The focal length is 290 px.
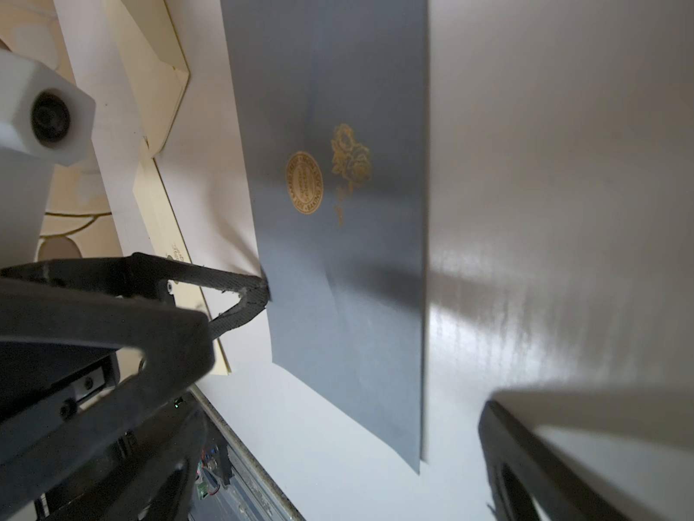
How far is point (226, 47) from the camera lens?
0.148 meters

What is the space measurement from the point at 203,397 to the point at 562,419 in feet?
1.241

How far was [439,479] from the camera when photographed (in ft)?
0.403

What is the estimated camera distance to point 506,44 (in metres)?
0.071

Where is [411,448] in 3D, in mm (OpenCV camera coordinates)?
(28, 76, 129)

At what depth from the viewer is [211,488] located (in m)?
0.349

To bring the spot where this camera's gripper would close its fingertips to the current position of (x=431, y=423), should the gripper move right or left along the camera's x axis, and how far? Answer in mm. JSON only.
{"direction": "right", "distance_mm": 36}

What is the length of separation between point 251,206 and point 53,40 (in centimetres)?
57.8

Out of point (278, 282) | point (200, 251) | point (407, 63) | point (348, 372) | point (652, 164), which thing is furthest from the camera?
point (200, 251)

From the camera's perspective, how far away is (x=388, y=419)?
0.134 metres

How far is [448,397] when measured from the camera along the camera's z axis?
0.358ft

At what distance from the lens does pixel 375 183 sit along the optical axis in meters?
0.107

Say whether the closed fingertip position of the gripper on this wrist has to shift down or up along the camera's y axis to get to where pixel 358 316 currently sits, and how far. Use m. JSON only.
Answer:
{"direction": "up", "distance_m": 0.026}

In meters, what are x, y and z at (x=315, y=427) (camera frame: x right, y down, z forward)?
(-0.019, 0.096, 0.182)

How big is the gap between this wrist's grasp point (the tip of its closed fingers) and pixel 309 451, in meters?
0.124

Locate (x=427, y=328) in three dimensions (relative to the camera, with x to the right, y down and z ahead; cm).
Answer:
(2.9, 2.3, 10.8)

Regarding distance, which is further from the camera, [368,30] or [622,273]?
[368,30]

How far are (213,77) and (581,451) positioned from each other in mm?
220

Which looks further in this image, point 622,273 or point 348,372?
point 348,372

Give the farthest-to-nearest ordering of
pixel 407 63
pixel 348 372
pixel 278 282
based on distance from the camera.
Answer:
pixel 278 282
pixel 348 372
pixel 407 63

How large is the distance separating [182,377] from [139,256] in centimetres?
13.6

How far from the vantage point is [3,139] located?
0.107m

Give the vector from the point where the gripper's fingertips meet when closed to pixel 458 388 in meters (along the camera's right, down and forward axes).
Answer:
(0.042, -0.007, 0.009)

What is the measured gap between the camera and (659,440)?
0.072 meters

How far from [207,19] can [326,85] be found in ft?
0.326

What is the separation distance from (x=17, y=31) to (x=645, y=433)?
0.756m

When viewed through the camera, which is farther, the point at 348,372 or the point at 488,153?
the point at 348,372
